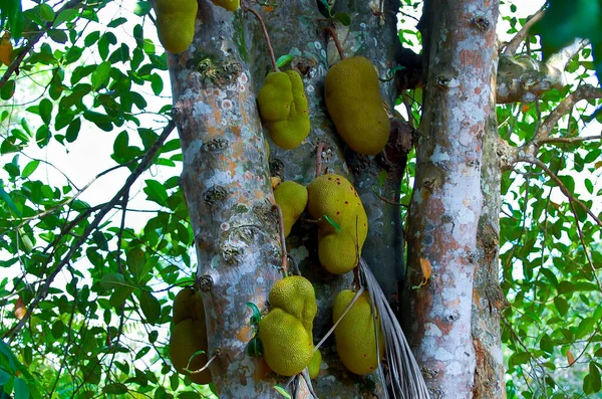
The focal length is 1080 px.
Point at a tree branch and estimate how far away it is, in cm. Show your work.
Pixel: (523, 33)
Edges: (505, 54), (543, 8)
Size in pixels = √((543 - 505)² + (54 - 8)²) = 60 px
Real size ≈ 25.7 cm
Distance = focal length × real size / size in pixels = 1080 × 25.7 / 60 = 462.6 cm
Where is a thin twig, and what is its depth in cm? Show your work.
Pixel: (282, 238)
Edges: (277, 204), (286, 275)
Size in pixels = √((286 - 277)² + (275 - 204)²) = 72 px
Real size ≈ 22.3 cm
Distance = focal length × real size / size in pixels = 1080 × 22.3 / 72 = 334.5 cm
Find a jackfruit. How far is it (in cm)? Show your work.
Pixel: (357, 105)
Edges: (343, 59), (371, 154)
Size in pixels = √((371 - 343)² + (154 - 59)²) = 99 px
Real size ≈ 36.6 cm
Distance = focal length × real size / size in pixels = 1080 × 36.6 / 99 = 399.3 cm
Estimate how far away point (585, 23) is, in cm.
180.2
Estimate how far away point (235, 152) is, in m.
3.397
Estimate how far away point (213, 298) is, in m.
3.261
